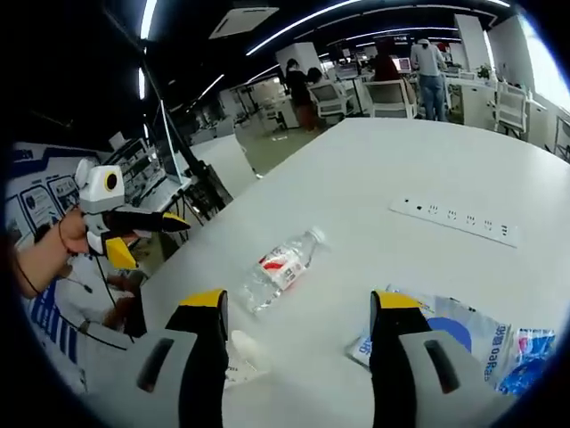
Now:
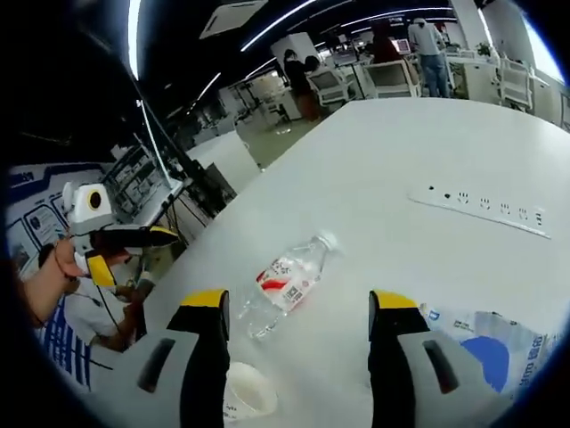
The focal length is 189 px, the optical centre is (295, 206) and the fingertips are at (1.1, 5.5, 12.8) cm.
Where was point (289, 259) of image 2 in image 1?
[286, 247]
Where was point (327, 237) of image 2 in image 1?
[317, 233]
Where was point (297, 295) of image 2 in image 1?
[291, 276]
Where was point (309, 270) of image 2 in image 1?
[301, 257]
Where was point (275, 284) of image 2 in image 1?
[274, 265]
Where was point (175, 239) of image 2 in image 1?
[185, 227]
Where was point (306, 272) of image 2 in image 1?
[299, 258]
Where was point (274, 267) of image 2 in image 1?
[274, 252]
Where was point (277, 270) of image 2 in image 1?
[276, 254]
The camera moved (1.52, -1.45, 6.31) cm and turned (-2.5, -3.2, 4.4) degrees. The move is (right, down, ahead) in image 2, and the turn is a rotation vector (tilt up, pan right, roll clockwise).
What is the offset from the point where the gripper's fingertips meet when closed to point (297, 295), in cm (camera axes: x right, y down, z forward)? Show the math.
Match in image 1: (291, 276)
Lens distortion: too large to triangulate
Depth ≈ 20.6 cm
Right of the camera ≈ 0.2 cm
Down from the camera ≈ 10.5 cm
From the fingertips = (right, down, depth) − fingertips = (0.2, 10.5, 20.6) − (1.1, 5.5, 12.8) = (-0.9, 5.0, 7.8) cm
Between the fingers? no
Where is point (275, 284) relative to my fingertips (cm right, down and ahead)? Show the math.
Match in image 1: (274, 265)
Lens distortion: too large to triangulate
Depth ≈ 20.1 cm
Right of the camera ≈ -2.3 cm
Down from the camera ≈ 8.9 cm
From the fingertips = (right, down, depth) − fingertips = (-2.3, 8.9, 20.1) − (1.1, 5.5, 12.8) = (-3.4, 3.4, 7.3) cm
Between the fingers? no
